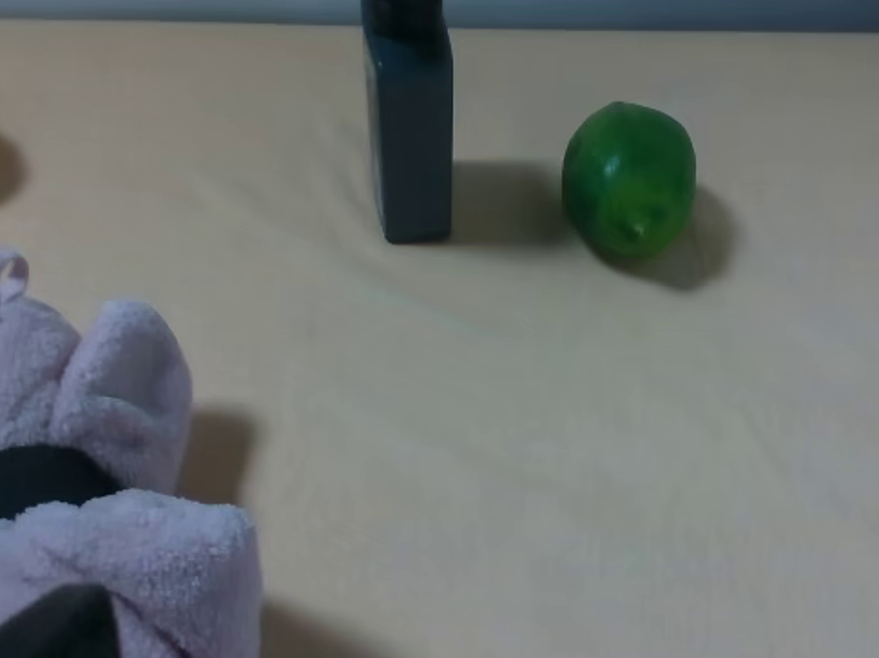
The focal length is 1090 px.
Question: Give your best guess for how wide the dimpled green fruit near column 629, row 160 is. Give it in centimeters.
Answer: 6.1

